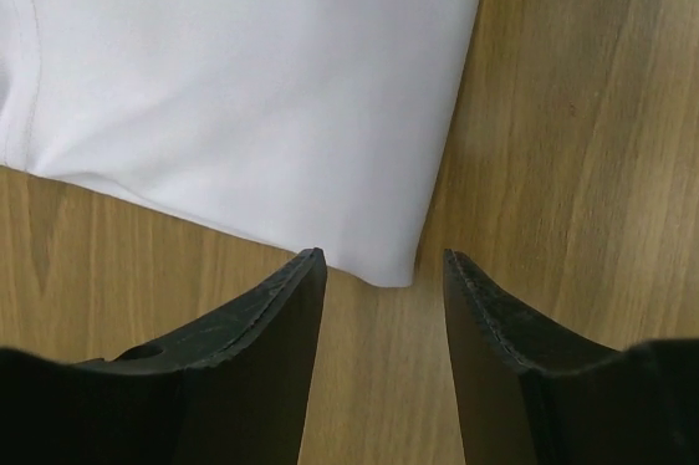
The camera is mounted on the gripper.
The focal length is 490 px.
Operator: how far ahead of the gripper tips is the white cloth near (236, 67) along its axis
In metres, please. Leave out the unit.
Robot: 0.074
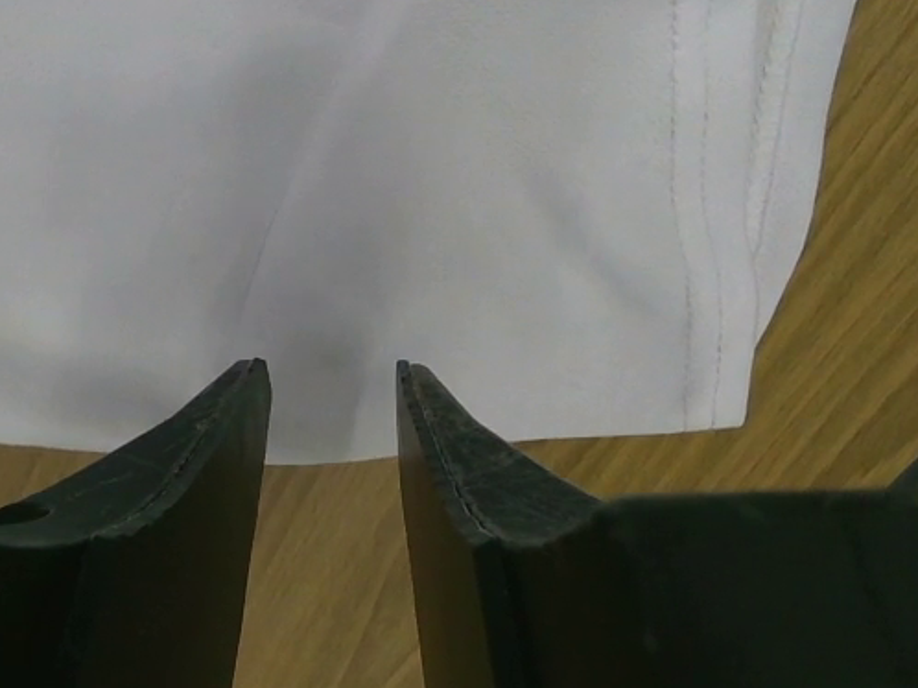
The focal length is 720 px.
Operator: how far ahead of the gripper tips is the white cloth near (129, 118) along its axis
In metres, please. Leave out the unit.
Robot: 0.038
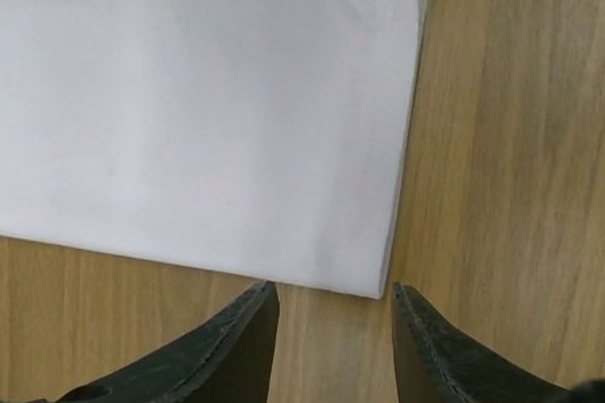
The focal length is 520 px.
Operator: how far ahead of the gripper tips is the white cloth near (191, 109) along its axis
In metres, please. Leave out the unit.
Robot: 0.089
